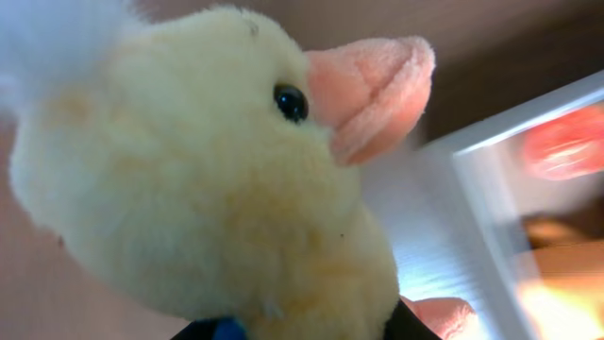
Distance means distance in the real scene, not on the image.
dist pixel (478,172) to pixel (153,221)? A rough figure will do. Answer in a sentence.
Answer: The straight-line distance between pixel (478,172) and pixel (153,221) is 27 centimetres.
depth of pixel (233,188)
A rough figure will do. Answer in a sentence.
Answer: Pixel (233,188) lies at roughly 6 centimetres from the camera.
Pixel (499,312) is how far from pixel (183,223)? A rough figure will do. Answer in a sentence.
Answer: Pixel (499,312) lies at a distance from pixel (183,223) of about 31 centimetres.
